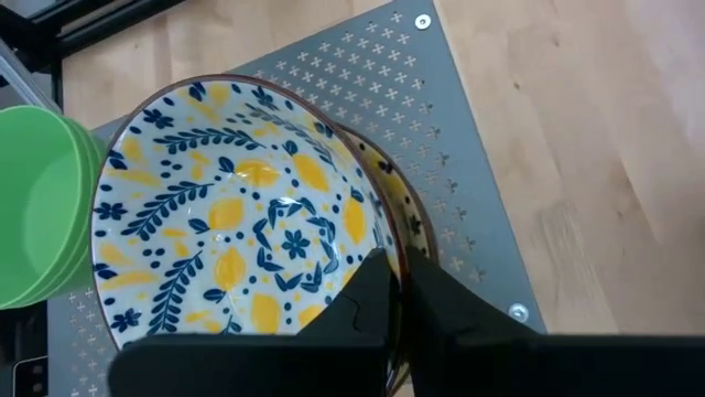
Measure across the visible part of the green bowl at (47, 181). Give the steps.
Actual size: about 10.7 cm
Edges: (47, 111), (47, 283)
Apparent size = 283 - 111 = 172 px
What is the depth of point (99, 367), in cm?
24.7
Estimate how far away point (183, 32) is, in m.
0.465
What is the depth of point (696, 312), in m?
0.257
